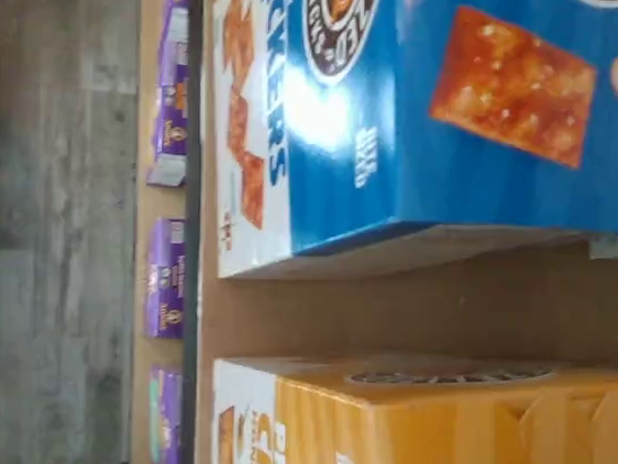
Depth ordering question: pixel (482, 318) in front of pixel (495, 176) relative to the camera?
=> Nope
Estimate the true distance between pixel (349, 276) and pixel (282, 287).
=> 3.5 centimetres
Compute the norm of the vector from pixel (53, 91) to pixel (294, 214).
=> 93.1 centimetres
Pixel (53, 91) — depth?
=> 102.6 centimetres
Which of these is closer to the viewer: pixel (173, 236) or pixel (282, 287)?
=> Pixel (282, 287)
How far is pixel (349, 276) from where the picture was taken?
=> 33.1 centimetres
